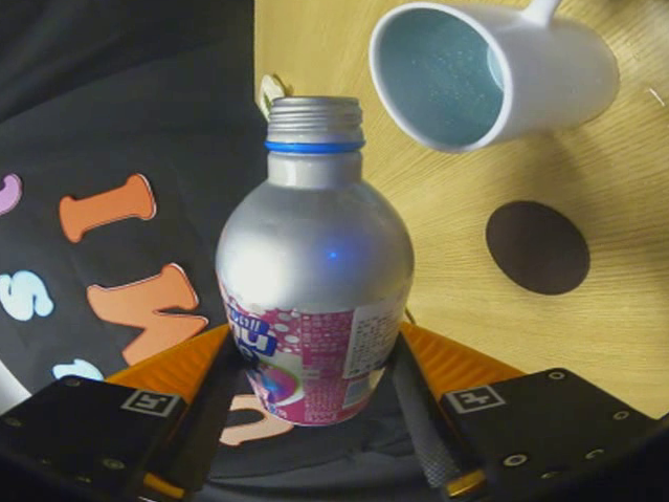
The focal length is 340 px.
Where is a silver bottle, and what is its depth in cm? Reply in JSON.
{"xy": [315, 258], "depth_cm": 8.9}
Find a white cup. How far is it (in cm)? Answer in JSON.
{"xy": [548, 87], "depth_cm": 7.5}
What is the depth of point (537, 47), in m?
0.070
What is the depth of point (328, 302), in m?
0.090
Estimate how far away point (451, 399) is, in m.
0.070
